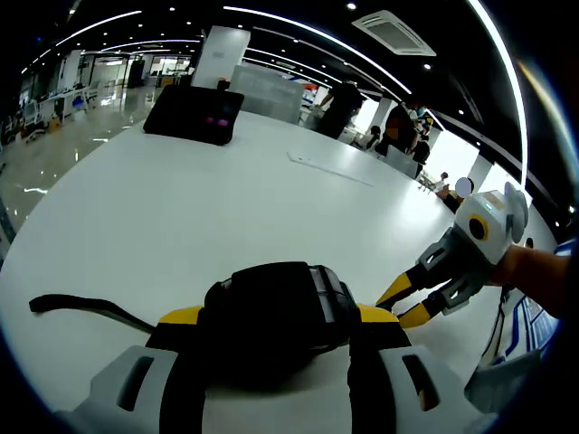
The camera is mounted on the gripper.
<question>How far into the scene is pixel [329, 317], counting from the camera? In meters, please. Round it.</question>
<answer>0.07 meters.</answer>
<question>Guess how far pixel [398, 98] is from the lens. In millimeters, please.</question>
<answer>4134 millimeters.</answer>
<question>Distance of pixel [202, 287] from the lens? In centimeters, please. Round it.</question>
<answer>15 centimeters.</answer>
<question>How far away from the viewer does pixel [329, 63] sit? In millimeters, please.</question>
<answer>4151 millimeters.</answer>
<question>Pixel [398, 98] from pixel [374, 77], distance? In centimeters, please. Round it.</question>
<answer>100 centimeters.</answer>
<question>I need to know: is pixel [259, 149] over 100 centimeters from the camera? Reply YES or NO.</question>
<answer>NO.</answer>
